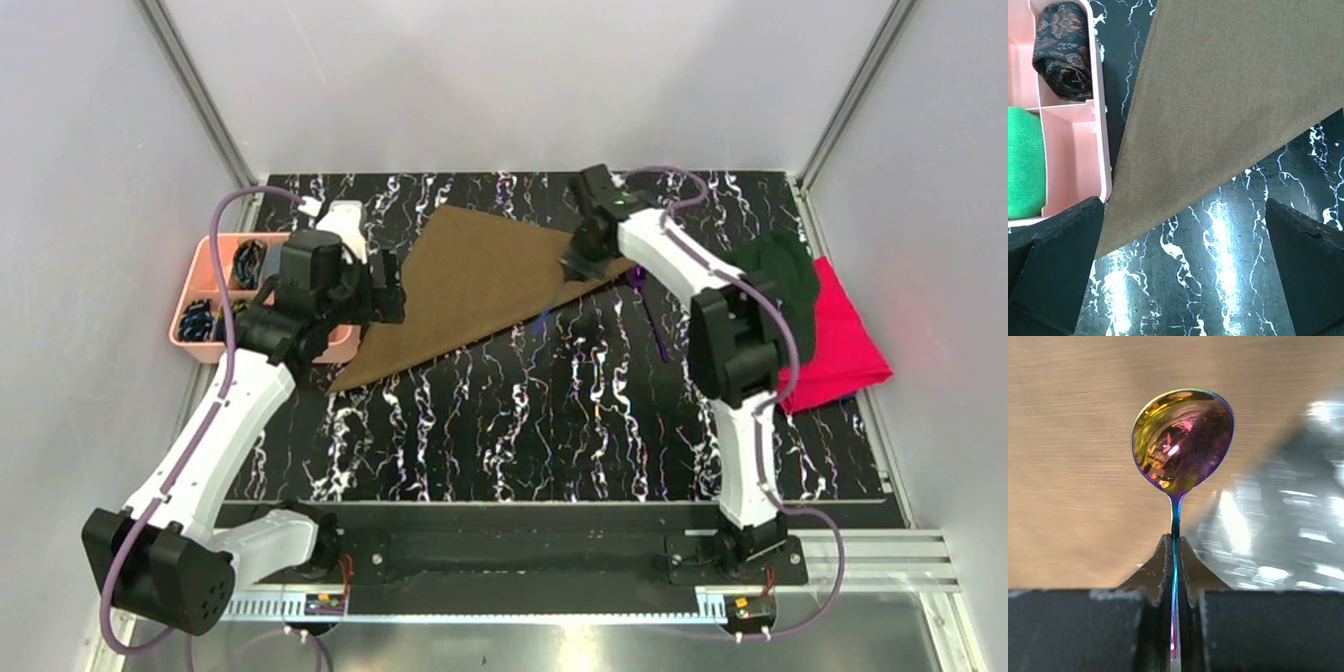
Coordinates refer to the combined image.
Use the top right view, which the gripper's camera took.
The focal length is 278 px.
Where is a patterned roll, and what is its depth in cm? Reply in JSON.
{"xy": [1064, 48], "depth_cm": 27.3}
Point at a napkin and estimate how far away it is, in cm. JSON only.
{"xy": [1245, 101], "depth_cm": 37.6}
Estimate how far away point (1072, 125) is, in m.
0.351
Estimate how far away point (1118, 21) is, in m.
0.374
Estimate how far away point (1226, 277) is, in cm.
35.5
